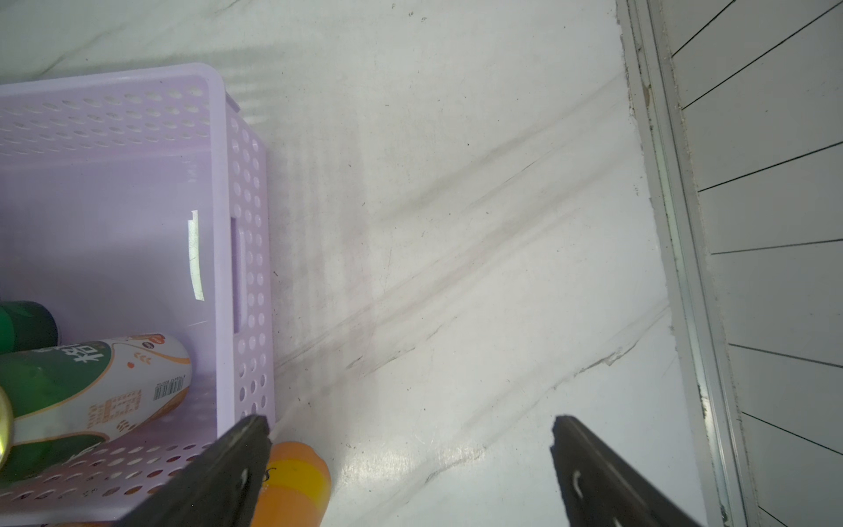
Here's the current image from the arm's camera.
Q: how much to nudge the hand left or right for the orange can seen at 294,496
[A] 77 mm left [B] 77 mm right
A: [A]
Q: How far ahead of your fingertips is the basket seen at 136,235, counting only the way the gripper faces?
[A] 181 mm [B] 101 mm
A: [A]
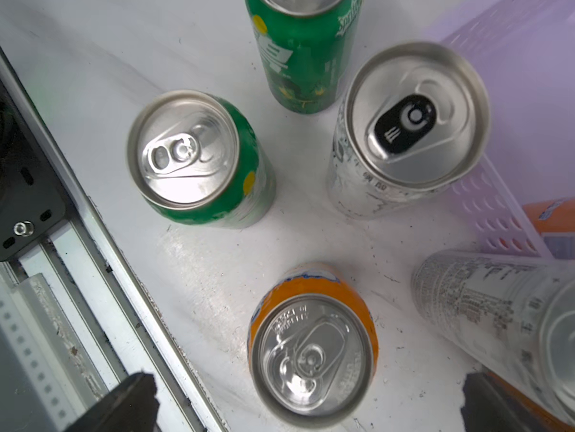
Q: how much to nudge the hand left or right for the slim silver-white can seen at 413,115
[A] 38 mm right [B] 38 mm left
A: [A]
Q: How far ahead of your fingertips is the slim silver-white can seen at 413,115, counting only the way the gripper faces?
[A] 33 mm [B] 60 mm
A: [B]
